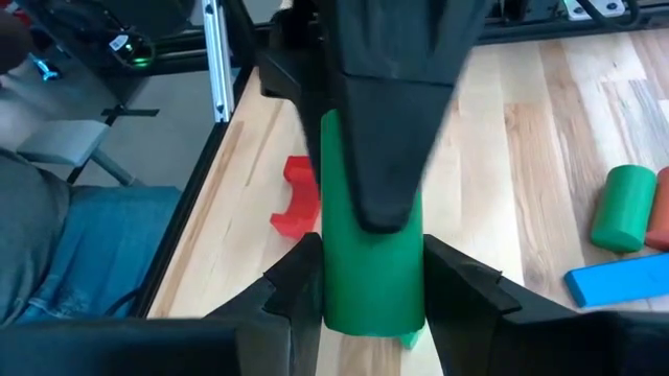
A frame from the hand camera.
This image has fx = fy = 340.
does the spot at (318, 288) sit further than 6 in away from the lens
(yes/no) No.
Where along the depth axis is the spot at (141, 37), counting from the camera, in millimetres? Somewhere near 528 mm.
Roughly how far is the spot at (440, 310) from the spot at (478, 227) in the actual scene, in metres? My estimate is 0.221 m.
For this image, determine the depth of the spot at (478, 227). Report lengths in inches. It's about 11.2 in away.
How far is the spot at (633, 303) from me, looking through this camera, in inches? Close to 9.1 in.
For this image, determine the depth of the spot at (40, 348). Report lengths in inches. I'd say 1.4 in.
